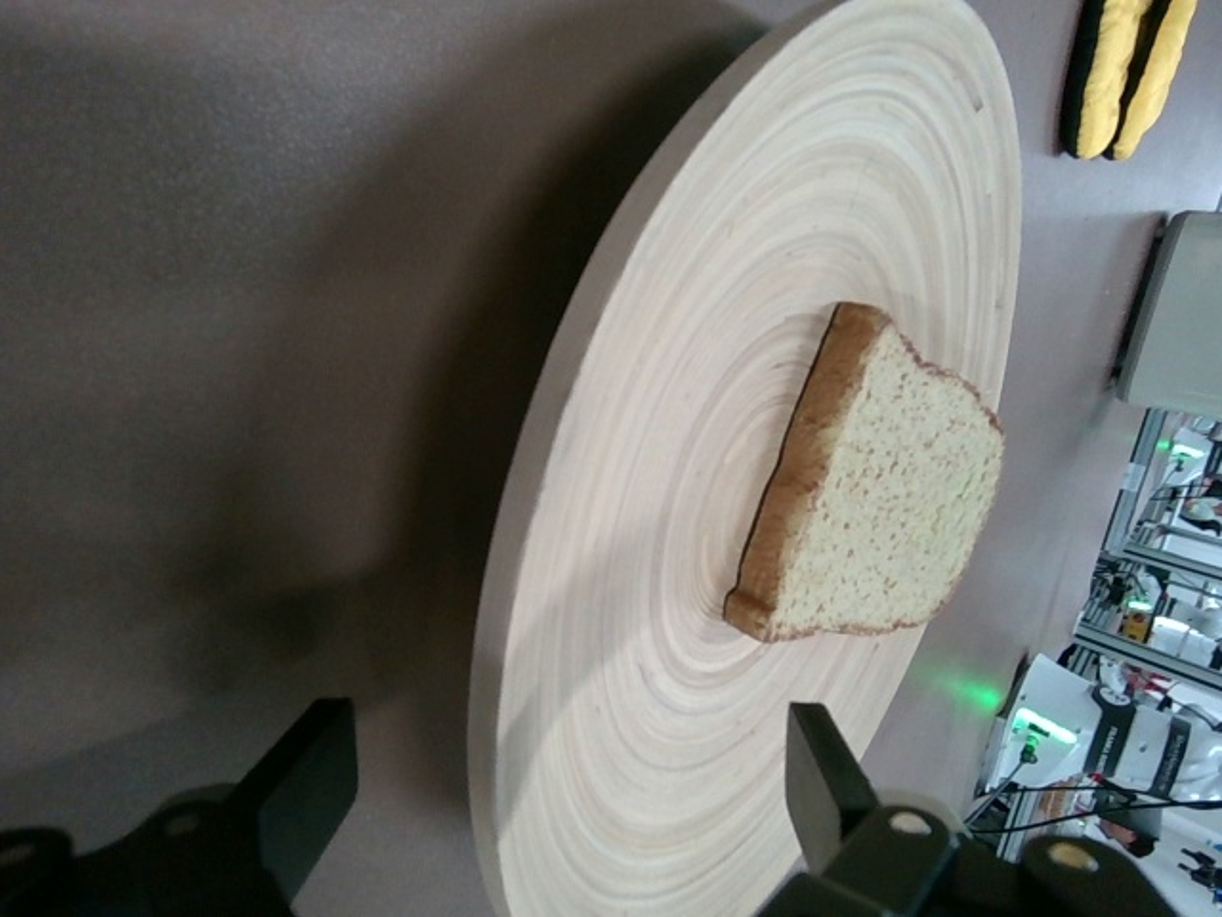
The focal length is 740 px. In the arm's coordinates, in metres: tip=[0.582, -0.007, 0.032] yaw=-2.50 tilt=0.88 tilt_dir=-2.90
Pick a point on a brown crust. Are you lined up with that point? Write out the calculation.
Brown crust: pixel (833, 383)
Where the gripper would land if lowered vertically: (541, 727)
Gap right in the picture ≈ 0.141 m
Gap up in the picture ≈ 0.050 m
Picture right, in the arm's axes = (cos(yaw), sin(yaw)) = (cos(-2.50), sin(-2.50)) = (-0.801, -0.598)
Picture up, in the arm's axes = (-sin(yaw), cos(yaw)) = (0.598, -0.801)
Move = gap right × picture right + gap up × picture up = 0.141 × (-0.801, -0.598) + 0.050 × (0.598, -0.801) = (-0.083, -0.124) m
New position = tip + move = (0.582, -0.007) + (-0.083, -0.124) = (0.499, -0.131) m
Distance to move = √((-0.083)² + (-0.124)²) = 0.149 m
Lined up (within 0.02 m)? 0.149 ≥ 0.02, so no
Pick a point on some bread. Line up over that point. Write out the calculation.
Bread: pixel (881, 491)
Where the gripper would land if lowered vertically: (541, 727)
Gap right in the picture ≈ 0.167 m
Gap up in the picture ≈ 0.004 m
Picture right, in the arm's axes = (cos(yaw), sin(yaw)) = (cos(-2.50), sin(-2.50)) = (-0.801, -0.598)
Picture up, in the arm's axes = (-sin(yaw), cos(yaw)) = (0.598, -0.801)
Move = gap right × picture right + gap up × picture up = 0.167 × (-0.801, -0.598) + 0.004 × (0.598, -0.801) = (-0.131, -0.103) m
New position = tip + move = (0.582, -0.007) + (-0.131, -0.103) = (0.451, -0.110) m
Distance to move = √((-0.131)² + (-0.103)²) = 0.167 m
Lined up to begin with (within 0.02 m)? 0.167 ≥ 0.02, so no
